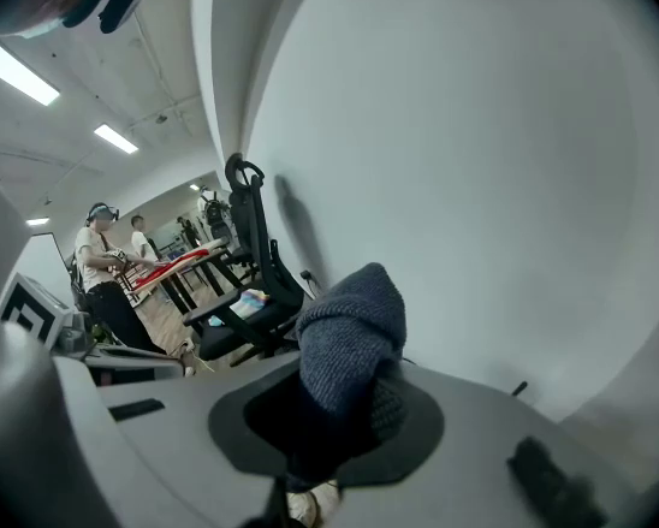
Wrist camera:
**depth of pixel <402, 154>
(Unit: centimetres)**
roughly 24.7 cm

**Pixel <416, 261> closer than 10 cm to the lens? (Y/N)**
N

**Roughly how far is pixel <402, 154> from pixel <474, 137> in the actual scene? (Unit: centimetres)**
roughly 11.6 cm

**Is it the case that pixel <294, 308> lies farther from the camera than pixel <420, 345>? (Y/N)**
Y

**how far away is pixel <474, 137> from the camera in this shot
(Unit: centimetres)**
roughly 14.8 cm

